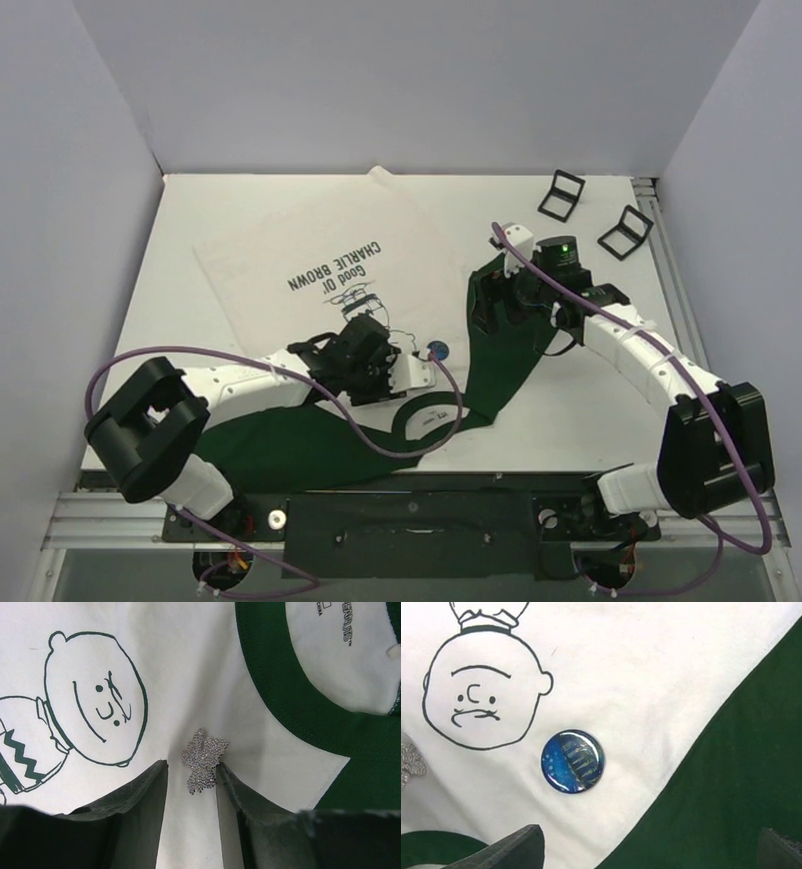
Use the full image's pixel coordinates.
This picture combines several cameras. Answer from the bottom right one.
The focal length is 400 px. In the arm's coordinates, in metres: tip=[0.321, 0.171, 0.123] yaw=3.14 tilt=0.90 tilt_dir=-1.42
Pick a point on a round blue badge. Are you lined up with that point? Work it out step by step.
Round blue badge: pixel (572, 761)
Going straight down, the gripper lands at: (684, 817)
Offset right in the image ≈ -0.077 m
Offset up in the image ≈ 0.038 m
Image right, in the arm's axes = (cos(yaw), sin(yaw)) = (cos(3.14), sin(3.14)) = (-1.000, 0.002)
Image up, in the arm's axes = (-sin(yaw), cos(yaw)) = (-0.002, -1.000)
Move = offset right × image right + offset up × image up = -0.077 × (-1.000, 0.002) + 0.038 × (-0.002, -1.000) = (0.077, -0.038) m
Target = tip + move = (0.321, 0.171) + (0.077, -0.038) = (0.398, 0.133) m
Length of the move = √(0.077² + (-0.038)²) = 0.086 m
Lined up (within 0.02 m)? 0.086 ≥ 0.02, so no
